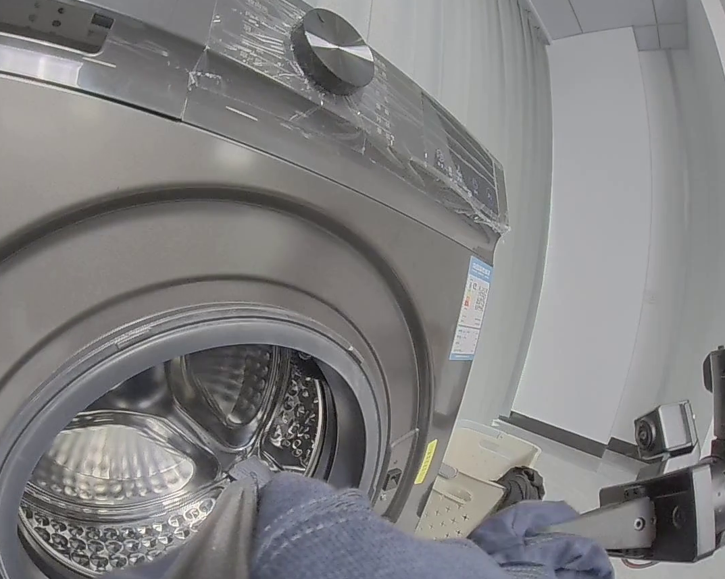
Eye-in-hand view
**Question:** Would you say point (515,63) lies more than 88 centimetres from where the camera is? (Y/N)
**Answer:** Y

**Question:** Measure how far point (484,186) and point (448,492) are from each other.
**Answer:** Just about 62.1 centimetres.

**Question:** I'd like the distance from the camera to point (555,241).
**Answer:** Depth: 239.0 centimetres.

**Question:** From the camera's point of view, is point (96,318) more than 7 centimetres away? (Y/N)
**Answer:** Y

